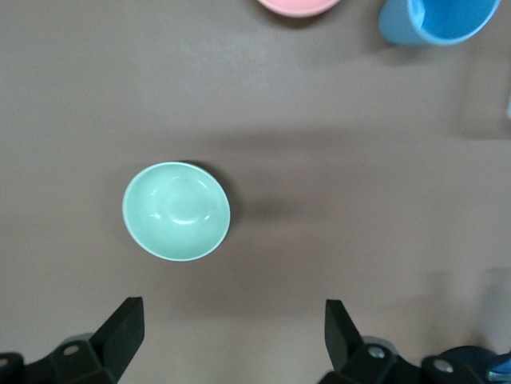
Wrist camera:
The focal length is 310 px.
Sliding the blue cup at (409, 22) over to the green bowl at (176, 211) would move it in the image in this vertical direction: down.
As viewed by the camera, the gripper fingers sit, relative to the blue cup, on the left.
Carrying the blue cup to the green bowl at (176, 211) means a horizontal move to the left in the frame.
